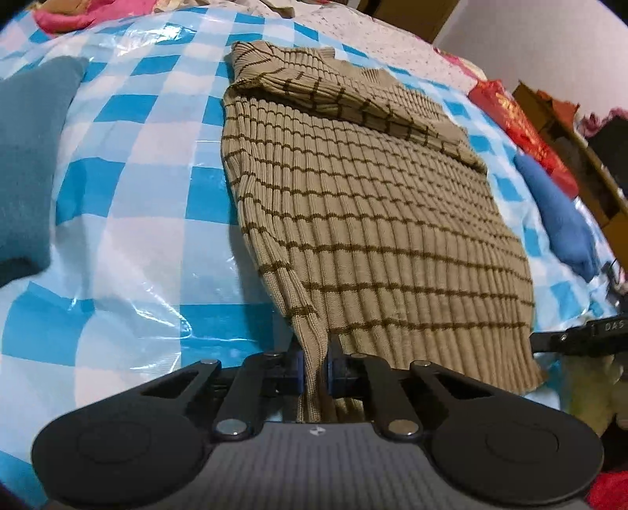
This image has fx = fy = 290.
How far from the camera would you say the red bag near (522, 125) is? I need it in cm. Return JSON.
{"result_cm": 56.9}
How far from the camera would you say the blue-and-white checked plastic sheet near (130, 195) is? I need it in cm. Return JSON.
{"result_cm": 17.1}
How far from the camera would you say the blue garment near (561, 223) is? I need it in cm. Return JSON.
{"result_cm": 35.3}
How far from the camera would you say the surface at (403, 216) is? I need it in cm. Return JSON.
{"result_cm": 22.8}
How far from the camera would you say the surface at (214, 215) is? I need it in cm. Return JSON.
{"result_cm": 18.6}
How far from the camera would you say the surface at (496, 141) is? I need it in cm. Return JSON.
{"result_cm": 45.8}
